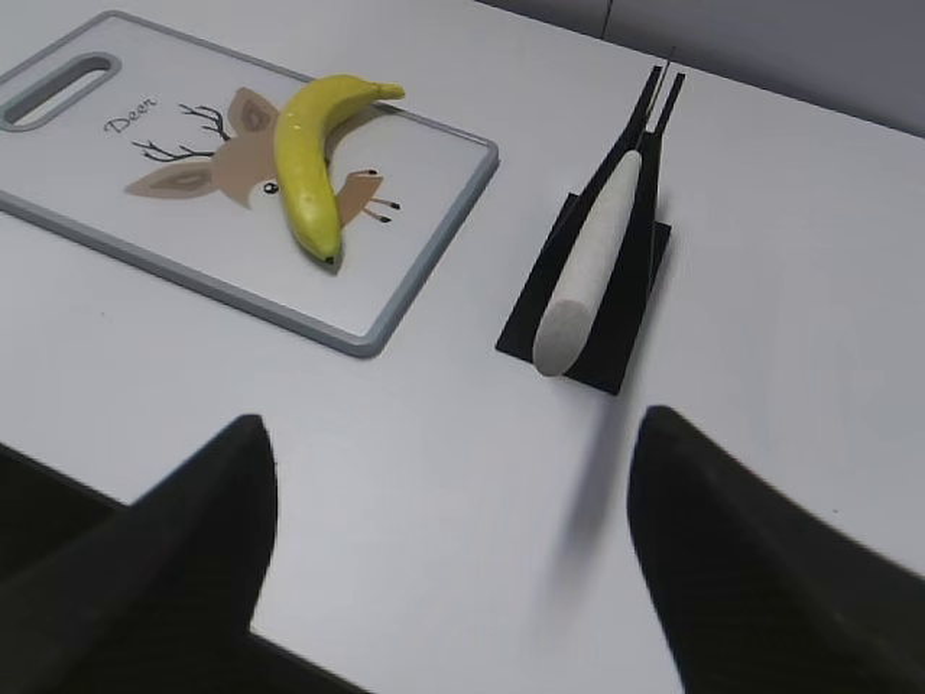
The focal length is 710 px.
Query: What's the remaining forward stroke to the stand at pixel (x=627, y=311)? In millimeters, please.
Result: 310 millimeters.
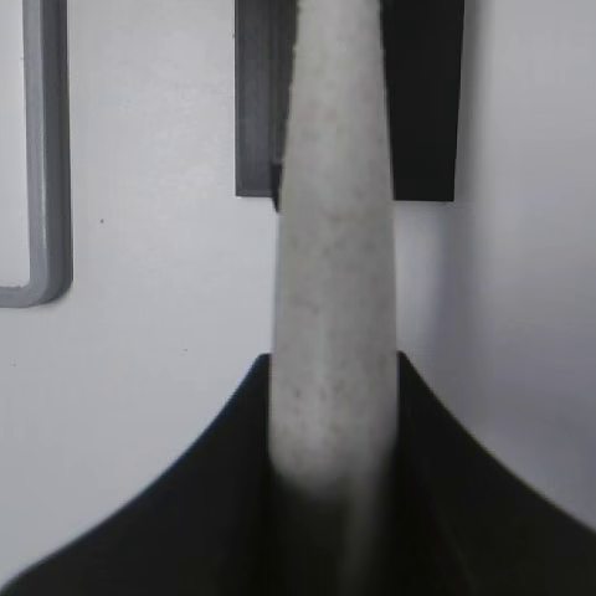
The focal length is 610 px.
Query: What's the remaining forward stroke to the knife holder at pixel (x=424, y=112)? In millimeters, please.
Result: 115 millimeters.
